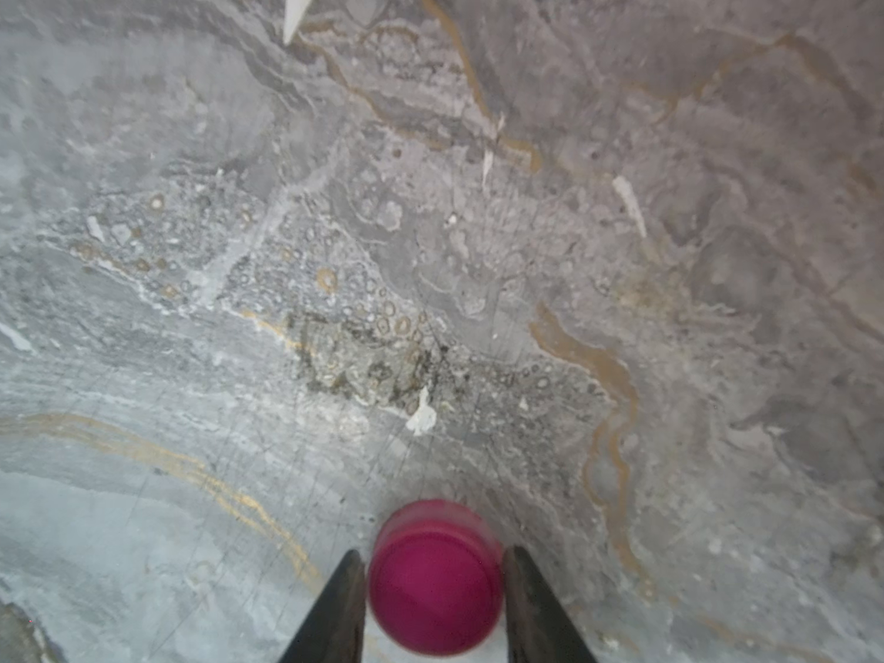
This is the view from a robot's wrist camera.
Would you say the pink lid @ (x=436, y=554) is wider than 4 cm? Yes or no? no
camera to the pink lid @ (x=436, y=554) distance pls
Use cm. 8.6 cm
